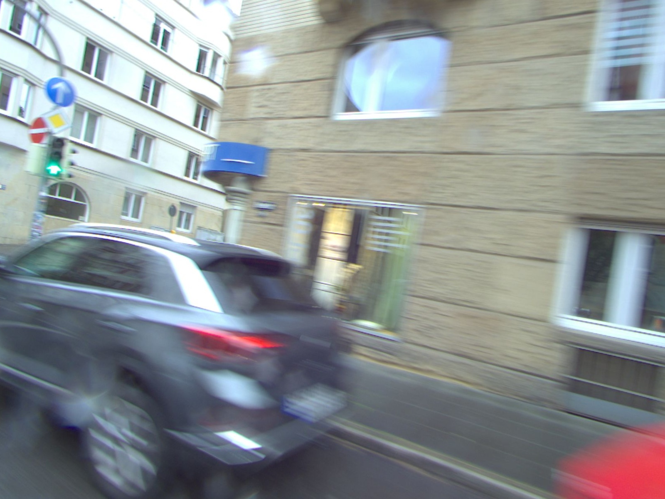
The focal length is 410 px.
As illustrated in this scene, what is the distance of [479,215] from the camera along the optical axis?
594 cm

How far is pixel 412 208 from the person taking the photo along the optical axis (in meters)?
6.48

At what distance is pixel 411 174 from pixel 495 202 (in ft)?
4.45

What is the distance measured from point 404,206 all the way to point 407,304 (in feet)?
4.91

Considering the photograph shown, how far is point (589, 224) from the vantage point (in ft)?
17.8

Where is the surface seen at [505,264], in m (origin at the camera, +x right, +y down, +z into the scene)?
(2.39, 0.20, 5.68)

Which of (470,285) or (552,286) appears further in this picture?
(470,285)

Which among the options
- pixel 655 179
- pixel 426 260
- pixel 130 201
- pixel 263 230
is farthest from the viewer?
pixel 130 201

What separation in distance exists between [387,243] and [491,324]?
2215 mm

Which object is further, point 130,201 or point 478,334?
point 130,201

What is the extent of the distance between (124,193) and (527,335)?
74.5 ft

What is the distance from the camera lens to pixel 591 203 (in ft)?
17.3

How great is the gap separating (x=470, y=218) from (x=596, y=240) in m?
3.96

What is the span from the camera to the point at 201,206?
27.6m

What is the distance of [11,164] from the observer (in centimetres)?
1816

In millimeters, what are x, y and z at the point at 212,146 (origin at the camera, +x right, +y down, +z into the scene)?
(-2394, -1980, 8226)

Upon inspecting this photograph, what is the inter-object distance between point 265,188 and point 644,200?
19.3ft

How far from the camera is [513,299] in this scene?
18.4ft

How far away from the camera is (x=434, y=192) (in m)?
6.31

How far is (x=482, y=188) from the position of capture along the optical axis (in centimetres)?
595

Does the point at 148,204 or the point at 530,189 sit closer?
the point at 530,189

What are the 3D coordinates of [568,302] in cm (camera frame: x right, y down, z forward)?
(312, 67, 542)

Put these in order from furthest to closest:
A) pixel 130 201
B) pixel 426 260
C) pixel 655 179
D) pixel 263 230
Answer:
pixel 130 201, pixel 263 230, pixel 426 260, pixel 655 179
